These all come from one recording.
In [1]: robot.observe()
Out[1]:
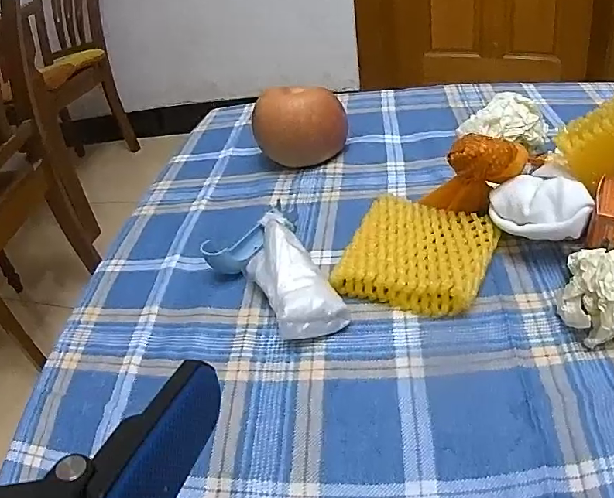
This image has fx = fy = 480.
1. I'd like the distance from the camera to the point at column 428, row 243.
Roughly 0.260 m from the viewpoint.
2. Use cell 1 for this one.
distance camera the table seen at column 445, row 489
The camera is 0.166 m from the table seen at column 445, row 489.
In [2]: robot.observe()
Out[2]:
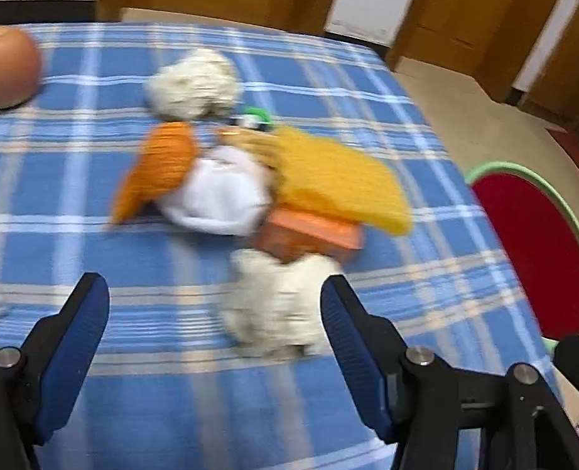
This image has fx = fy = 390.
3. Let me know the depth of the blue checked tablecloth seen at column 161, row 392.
The blue checked tablecloth seen at column 161, row 392 sits about 0.168 m away.
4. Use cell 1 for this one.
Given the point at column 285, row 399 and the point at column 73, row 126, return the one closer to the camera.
I'd say the point at column 285, row 399.
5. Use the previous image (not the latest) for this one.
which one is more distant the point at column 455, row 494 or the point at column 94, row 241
Probably the point at column 94, row 241.
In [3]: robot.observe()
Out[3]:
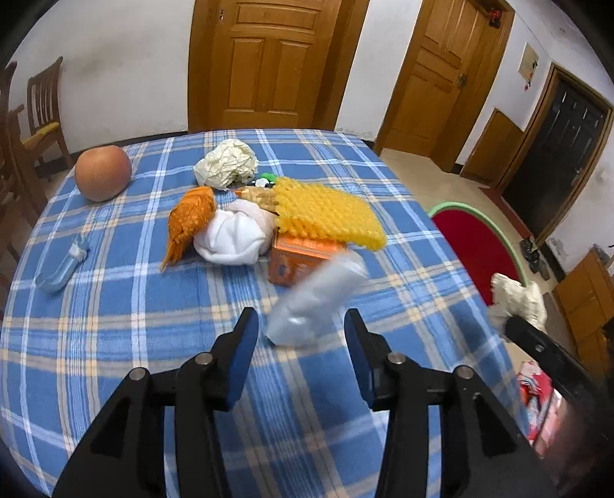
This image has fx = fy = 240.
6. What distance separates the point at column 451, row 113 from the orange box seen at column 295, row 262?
2.459 m
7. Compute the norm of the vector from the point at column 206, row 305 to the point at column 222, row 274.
Roughly 0.030 m.
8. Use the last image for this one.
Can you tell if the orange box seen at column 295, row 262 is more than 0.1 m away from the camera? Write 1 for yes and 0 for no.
1
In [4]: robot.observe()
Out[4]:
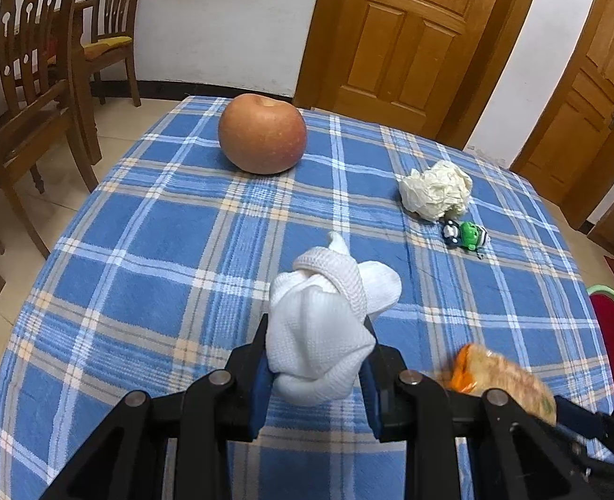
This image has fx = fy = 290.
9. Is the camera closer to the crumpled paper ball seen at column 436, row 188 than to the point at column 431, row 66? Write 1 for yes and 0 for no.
1
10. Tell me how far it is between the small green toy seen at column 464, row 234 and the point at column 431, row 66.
It comes to 1.566 m.
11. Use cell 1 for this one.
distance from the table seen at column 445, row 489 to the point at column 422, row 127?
I'd say 0.319 m.
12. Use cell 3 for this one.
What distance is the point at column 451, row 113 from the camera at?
Maybe 1.635 m.
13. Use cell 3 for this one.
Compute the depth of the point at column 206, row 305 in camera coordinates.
The depth is 0.160 m.
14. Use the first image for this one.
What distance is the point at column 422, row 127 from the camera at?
That's 0.405 m.
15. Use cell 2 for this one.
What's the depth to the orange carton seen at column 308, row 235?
Somewhere near 0.196 m.
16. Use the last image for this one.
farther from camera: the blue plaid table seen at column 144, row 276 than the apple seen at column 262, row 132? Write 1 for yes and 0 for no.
0
